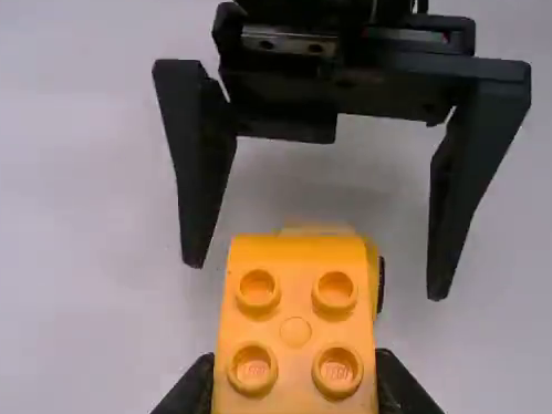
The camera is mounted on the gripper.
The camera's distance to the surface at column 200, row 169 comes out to 166mm.
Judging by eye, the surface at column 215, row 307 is 212mm from the camera.
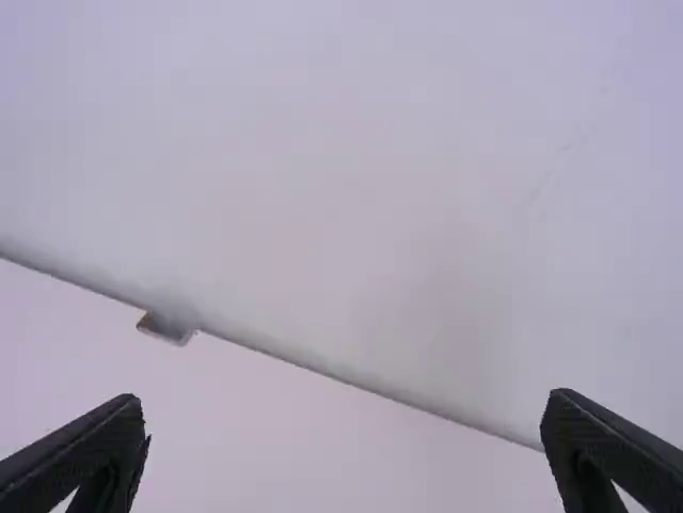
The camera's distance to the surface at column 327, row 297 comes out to 478mm.
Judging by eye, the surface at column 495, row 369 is 480mm from the camera.
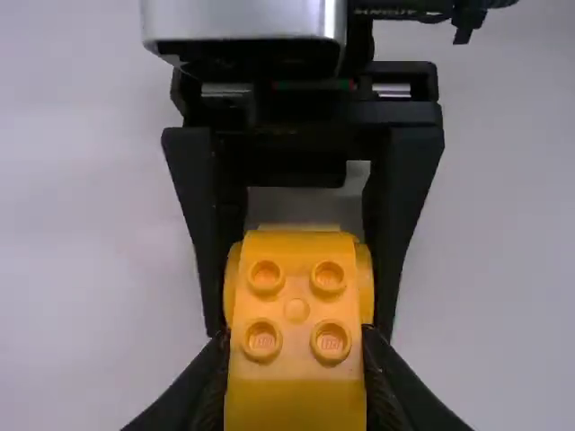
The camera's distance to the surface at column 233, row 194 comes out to 149mm.
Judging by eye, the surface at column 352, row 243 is 101mm from the camera.
